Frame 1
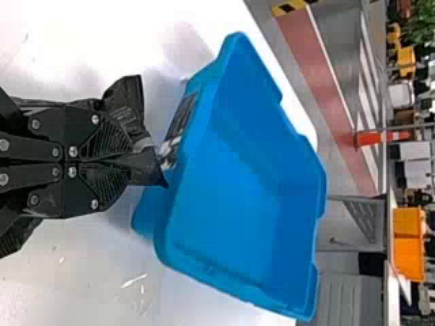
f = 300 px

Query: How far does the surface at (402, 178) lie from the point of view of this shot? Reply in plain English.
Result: I'd say 779.3 cm.
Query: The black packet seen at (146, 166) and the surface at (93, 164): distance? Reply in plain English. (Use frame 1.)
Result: Estimated: 3.2 cm.
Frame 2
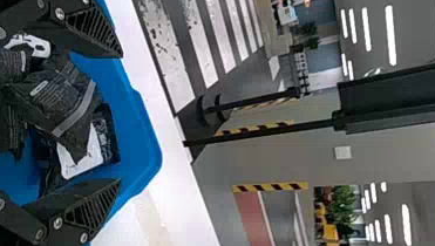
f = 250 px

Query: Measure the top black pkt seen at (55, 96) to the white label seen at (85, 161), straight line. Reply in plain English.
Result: It's about 9.2 cm.
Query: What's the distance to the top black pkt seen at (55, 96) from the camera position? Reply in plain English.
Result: It's roughly 23.4 cm from the lens.
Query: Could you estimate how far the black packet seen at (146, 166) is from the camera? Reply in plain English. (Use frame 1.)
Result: Roughly 16.6 cm from the viewpoint.
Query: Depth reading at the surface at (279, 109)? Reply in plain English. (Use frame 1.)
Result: The depth is 38.0 cm.
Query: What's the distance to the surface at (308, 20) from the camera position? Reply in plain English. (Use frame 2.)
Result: Estimated at 1098.1 cm.
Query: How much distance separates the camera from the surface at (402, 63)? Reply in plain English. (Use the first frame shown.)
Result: Around 828.2 cm.
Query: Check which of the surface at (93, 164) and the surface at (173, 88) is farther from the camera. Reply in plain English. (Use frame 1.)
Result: the surface at (173, 88)
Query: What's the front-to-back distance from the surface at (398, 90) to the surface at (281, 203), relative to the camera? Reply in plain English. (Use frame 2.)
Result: The surface at (281, 203) is farther by 364.0 cm.
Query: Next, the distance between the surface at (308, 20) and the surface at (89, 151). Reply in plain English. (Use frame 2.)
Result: Roughly 1229.2 cm.
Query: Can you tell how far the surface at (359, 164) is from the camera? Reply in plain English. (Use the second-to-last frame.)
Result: The camera is 477.1 cm from the surface at (359, 164).
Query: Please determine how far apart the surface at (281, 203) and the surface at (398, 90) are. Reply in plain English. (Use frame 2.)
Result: Around 405.2 cm, point to point.
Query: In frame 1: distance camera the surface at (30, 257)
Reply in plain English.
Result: That's 20.1 cm.
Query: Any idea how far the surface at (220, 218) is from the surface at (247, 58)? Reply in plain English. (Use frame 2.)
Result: That's roughly 293.0 cm.
